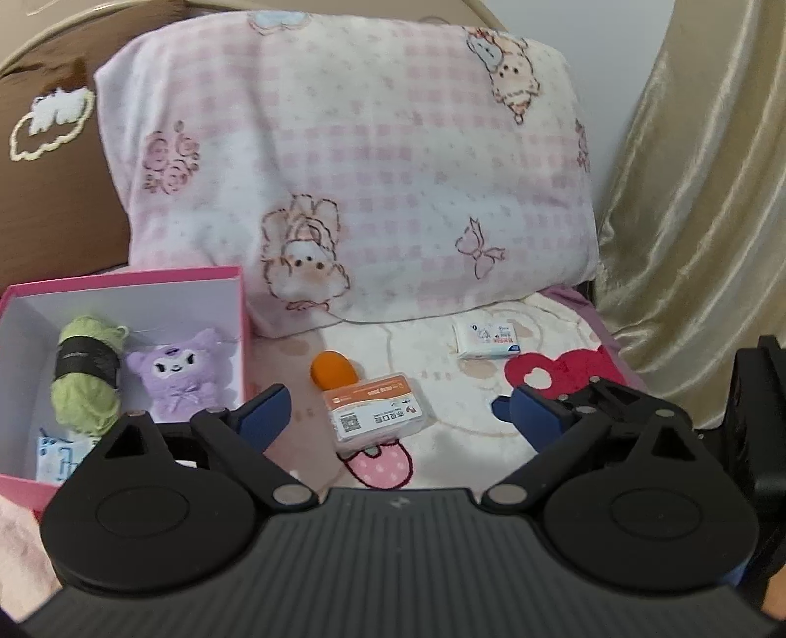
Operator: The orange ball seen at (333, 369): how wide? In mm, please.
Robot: About 43 mm, judging by the image.
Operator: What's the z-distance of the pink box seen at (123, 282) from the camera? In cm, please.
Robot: Roughly 27.8 cm.
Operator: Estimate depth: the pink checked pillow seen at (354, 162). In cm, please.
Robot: That's 37.6 cm.
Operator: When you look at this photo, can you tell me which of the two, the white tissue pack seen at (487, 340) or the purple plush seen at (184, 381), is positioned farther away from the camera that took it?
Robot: Farther: the white tissue pack
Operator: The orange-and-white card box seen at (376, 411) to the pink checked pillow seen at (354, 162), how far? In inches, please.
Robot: It comes to 10.1 in.
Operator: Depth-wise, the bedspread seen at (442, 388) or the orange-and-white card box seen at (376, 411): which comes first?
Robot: Closer: the orange-and-white card box
